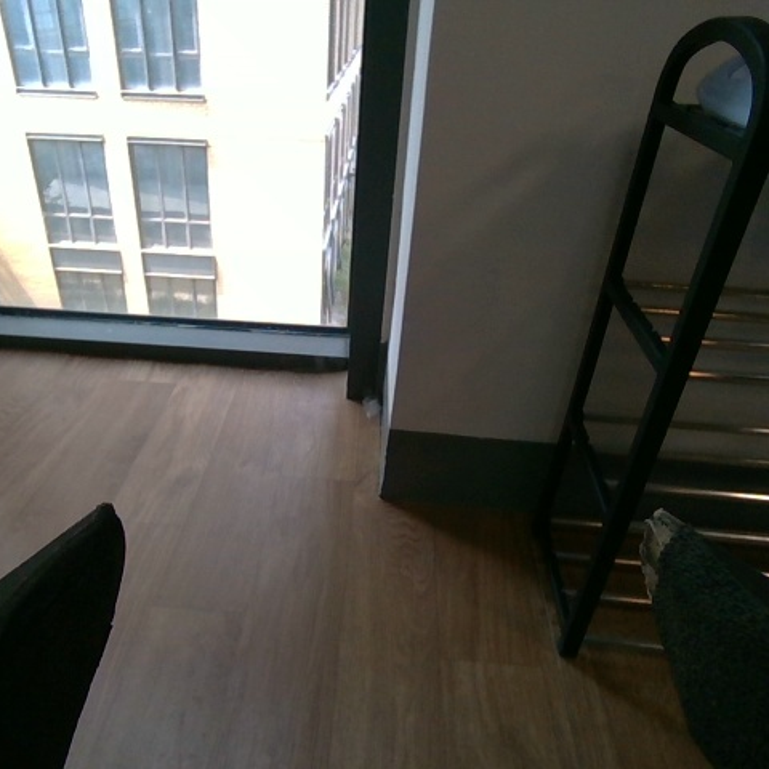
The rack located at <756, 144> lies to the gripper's right.
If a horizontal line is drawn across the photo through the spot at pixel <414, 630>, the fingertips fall above it.
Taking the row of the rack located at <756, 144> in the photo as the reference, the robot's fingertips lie below it.
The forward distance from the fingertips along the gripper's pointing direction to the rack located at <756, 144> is 308 millimeters.
